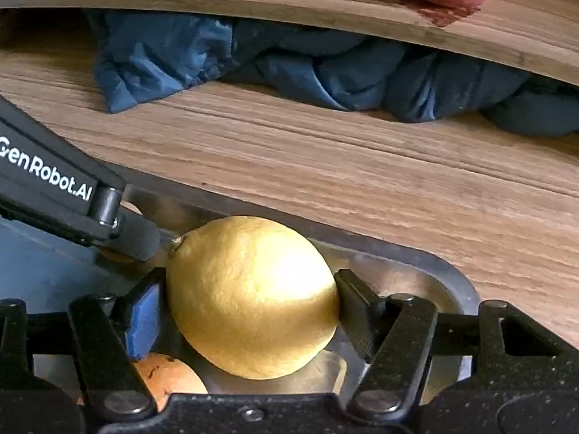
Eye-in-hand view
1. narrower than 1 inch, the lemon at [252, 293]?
No.
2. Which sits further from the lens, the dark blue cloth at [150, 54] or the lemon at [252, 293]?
My answer is the dark blue cloth.
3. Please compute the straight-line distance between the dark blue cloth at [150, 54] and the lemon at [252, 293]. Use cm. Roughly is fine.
It comes to 20 centimetres.
